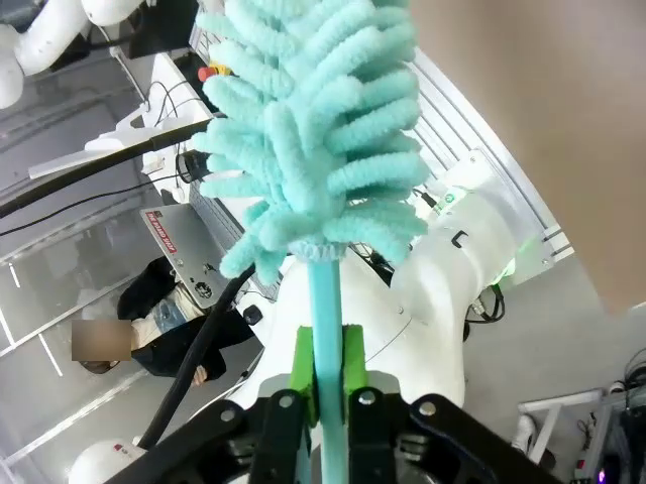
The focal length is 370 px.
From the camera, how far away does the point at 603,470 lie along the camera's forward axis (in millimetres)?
1069

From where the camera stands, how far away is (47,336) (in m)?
1.934

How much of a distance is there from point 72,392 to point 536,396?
2.758 m

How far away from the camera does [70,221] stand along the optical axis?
2553 mm

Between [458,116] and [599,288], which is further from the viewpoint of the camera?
[458,116]

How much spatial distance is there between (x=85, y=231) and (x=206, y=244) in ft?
7.266

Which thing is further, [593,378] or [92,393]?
[92,393]

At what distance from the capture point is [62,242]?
240.9 cm

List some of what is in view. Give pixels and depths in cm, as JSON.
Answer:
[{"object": "fluffy teal duster", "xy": [314, 131], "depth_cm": 9.2}]

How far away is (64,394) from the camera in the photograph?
5.959 feet

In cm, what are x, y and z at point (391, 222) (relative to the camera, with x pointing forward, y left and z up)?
(10.0, -1.9, 0.7)

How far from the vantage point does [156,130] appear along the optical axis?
87.2 cm

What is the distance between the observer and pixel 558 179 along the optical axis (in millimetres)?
358

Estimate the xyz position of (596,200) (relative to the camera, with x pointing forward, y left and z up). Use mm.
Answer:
(332, -311, 56)

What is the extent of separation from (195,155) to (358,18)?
0.878 metres

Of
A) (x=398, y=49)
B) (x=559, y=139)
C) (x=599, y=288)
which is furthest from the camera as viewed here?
(x=599, y=288)

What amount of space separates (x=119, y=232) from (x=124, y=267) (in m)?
0.330

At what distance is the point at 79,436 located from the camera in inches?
68.44
